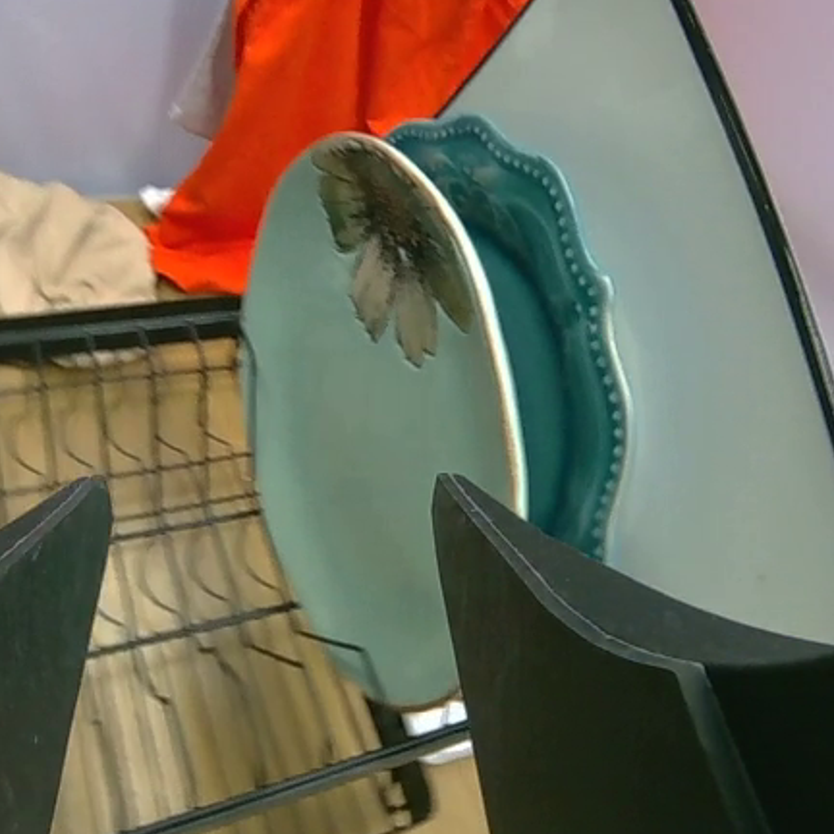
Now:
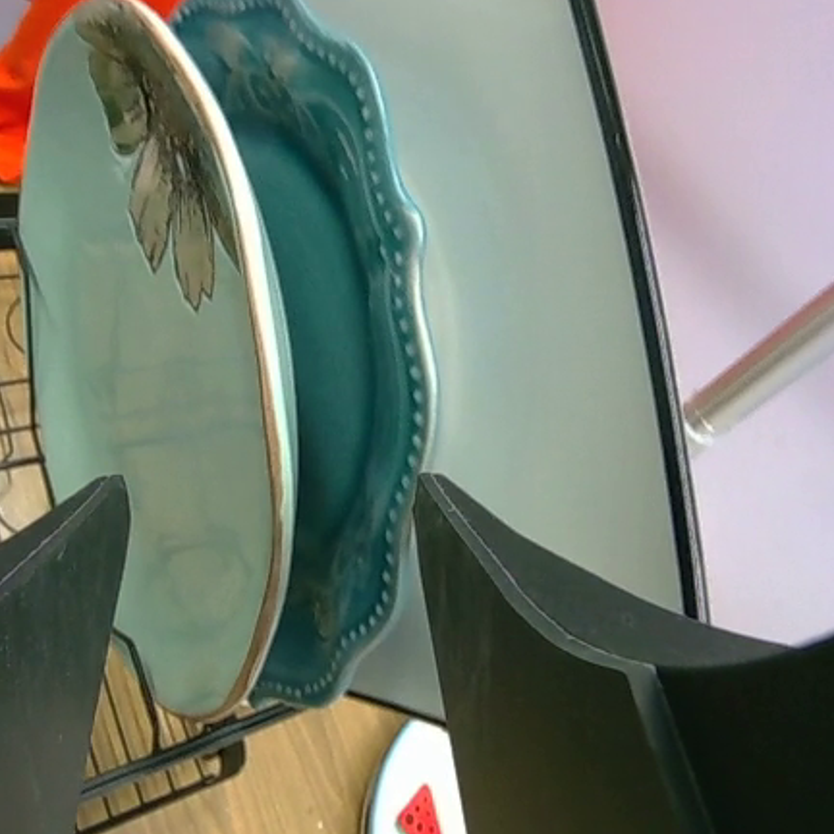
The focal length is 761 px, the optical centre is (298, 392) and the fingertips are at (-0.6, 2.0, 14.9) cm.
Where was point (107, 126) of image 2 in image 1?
[330, 232]
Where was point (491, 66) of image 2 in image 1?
[656, 162]
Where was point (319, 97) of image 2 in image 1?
[513, 197]
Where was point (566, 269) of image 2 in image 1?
[733, 310]
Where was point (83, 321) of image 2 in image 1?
[302, 388]
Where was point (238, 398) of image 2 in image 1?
[460, 433]
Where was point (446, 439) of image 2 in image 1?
[641, 453]
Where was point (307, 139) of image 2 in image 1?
[502, 231]
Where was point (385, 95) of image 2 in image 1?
[573, 192]
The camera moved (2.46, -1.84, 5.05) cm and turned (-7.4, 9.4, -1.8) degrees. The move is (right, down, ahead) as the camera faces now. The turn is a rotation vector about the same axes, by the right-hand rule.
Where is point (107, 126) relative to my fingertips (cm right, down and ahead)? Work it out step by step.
Match in image 1: (330, 232)
Lens distortion: small
Corrected for the turn = (330, 232) rotated by (7.4, -9.4, 1.8) degrees = (210, 123)
Shift in x = 210 − 107 = 103 px
Pixels from centre = 210 − 298 = -88 px
Depth = (focal length × move right − pixels from centre × move ahead) ÷ shift = (761 × 2.46 − (-88) × 5.05) ÷ 103 = (1872.06 − (-444.4)) ÷ 103 = 2316.46 ÷ 103 = 22.5 cm
Right of the camera = (x − centre x) × depth ÷ focal length = (107 − 298) × 22.5 ÷ 761 = -5.6 cm
Down from the camera = (y − centre y) × depth ÷ focal length = (126 − 392) × 22.5 ÷ 761 = -7.9 cm
Offset = (right, down, depth) − fingertips = (-5.6, -7.9, 22.5) − (-0.6, 2.0, 14.9) = (-5.0, -9.9, 7.6) cm
Between the fingers? no
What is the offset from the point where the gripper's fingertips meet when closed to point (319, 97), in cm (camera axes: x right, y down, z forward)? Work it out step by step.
Match in image 1: (513, 197)
Lens distortion: small
Corrected for the turn = (513, 197) rotated by (7.4, -9.4, 1.8) degrees = (396, 102)
Shift in x = 396 − 319 = 77 px
Pixels from centre = 396 − 298 = 98 px
Depth = (focal length × move right − pixels from centre × move ahead) ÷ shift = (761 × 2.46 − 98 × 5.05) ÷ 77 = (1872.06 − 494.9) ÷ 77 = 1377.16 ÷ 77 = 17.9 cm
Right of the camera = (x − centre x) × depth ÷ focal length = (319 − 298) × 17.9 ÷ 761 = 0.5 cm
Down from the camera = (y − centre y) × depth ÷ focal length = (97 − 392) × 17.9 ÷ 761 = -6.9 cm
Offset = (right, down, depth) − fingertips = (0.5, -6.9, 17.9) − (-0.6, 2.0, 14.9) = (1.1, -8.9, 3.0) cm
Between the fingers? no
